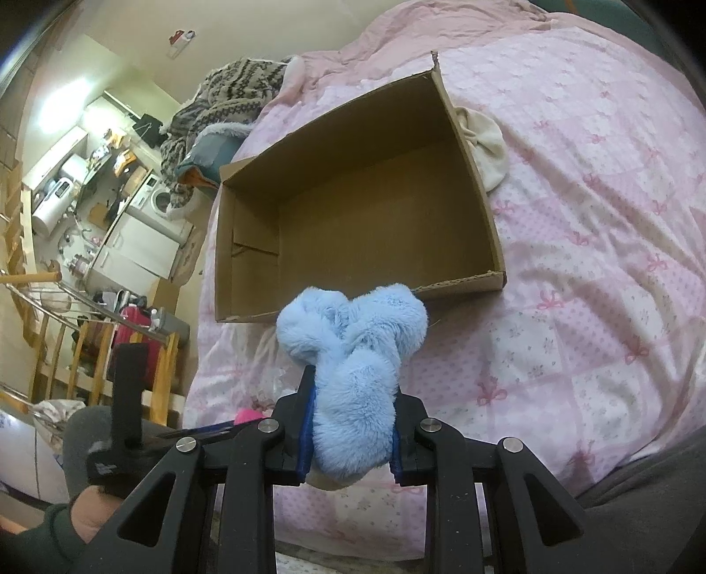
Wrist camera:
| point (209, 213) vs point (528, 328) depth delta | 678 mm |
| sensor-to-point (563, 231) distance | 201 mm |
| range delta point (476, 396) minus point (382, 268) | -97 mm |
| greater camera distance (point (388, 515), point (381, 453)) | Point (388, 515) |
